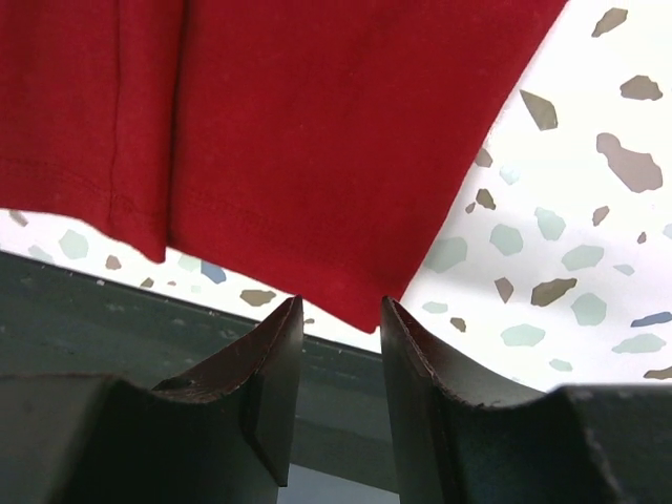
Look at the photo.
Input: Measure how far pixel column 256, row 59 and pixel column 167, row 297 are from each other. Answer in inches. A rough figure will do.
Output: 5 inches
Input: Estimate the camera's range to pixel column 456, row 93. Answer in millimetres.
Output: I'd estimate 143 millimetres.
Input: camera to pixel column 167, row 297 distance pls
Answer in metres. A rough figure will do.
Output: Estimated at 0.22 metres.
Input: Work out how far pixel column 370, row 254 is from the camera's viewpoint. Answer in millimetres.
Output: Maybe 182 millimetres.
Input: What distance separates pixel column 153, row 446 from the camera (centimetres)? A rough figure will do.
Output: Its depth is about 4 centimetres.
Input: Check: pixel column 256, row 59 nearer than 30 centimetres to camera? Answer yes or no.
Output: Yes.
